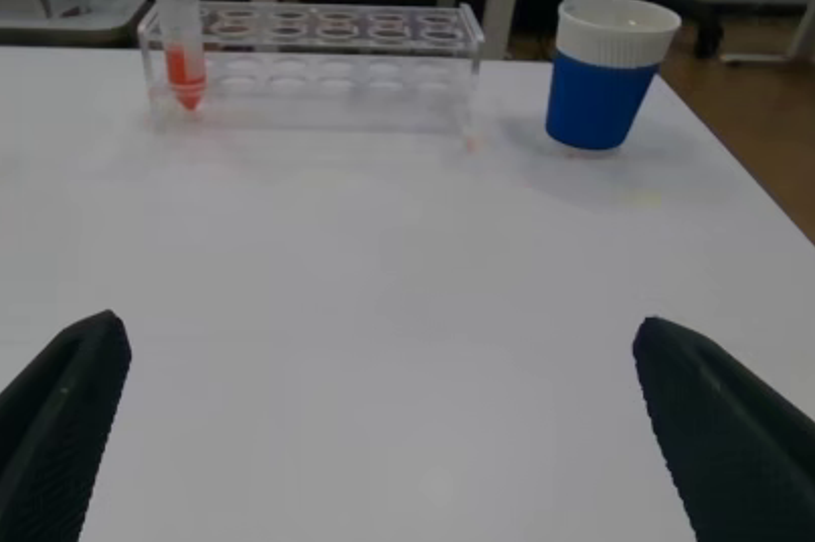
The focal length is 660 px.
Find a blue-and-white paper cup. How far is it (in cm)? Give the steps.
Location: (601, 122)
Endpoints: (554, 65), (652, 80)
Span in the image = √((652 - 554)² + (80 - 65)²) = 99 px
Real span ≈ 6.5 cm
Depth = focal length × real span / span in the image = 660 × 6.5 / 99 = 43.3 cm
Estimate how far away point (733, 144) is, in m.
2.131
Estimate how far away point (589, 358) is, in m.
0.329
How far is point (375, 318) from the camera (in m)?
0.348
